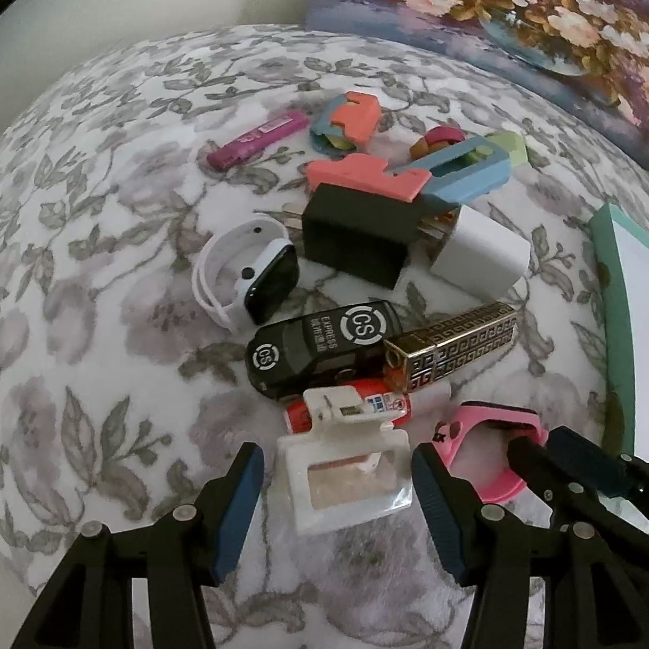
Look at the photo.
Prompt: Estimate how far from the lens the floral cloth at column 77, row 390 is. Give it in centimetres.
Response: 14.0

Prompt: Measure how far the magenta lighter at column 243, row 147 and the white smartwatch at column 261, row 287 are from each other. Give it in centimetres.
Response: 12.5

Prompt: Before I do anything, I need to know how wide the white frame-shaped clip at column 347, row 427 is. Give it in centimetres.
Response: 4.5

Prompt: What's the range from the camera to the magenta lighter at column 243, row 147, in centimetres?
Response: 17.9

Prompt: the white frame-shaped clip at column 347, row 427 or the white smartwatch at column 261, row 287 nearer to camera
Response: white frame-shaped clip

